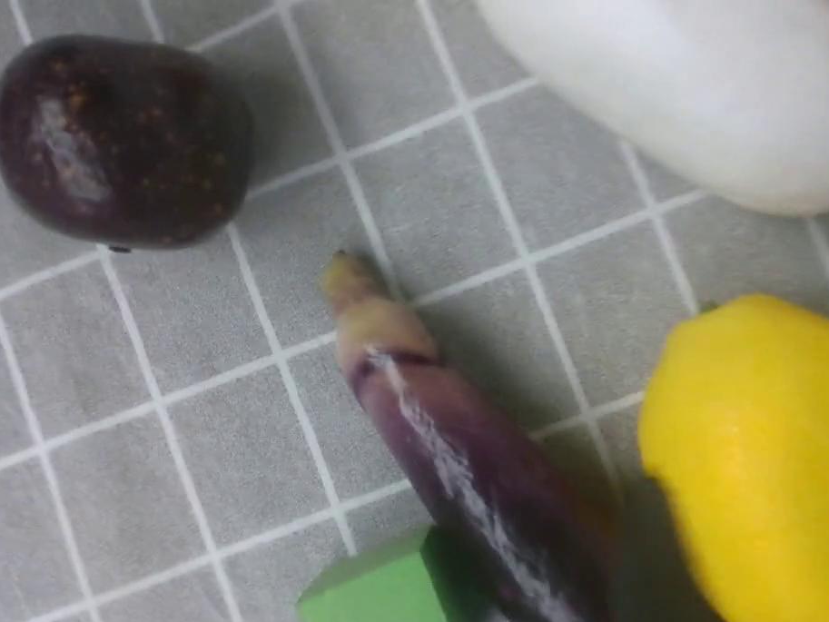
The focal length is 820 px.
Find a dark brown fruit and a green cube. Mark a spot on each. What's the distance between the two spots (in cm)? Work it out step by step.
Dark brown fruit: at (121, 121), depth ≈ 19.4 cm
Green cube: at (391, 602), depth ≈ 20.8 cm
Offset across the image ≈ 13.3 cm
Depth offset = 20.8 - 19.4 = 1.4 cm
Distance = √(offset across the image² + depth offset²) = √(13.3² + 1.4²) = 13.4 cm
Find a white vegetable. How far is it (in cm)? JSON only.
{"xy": [754, 89], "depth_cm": 19.0}
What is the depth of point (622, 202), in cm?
24.2
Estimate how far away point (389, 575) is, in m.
0.208
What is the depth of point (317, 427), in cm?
24.7
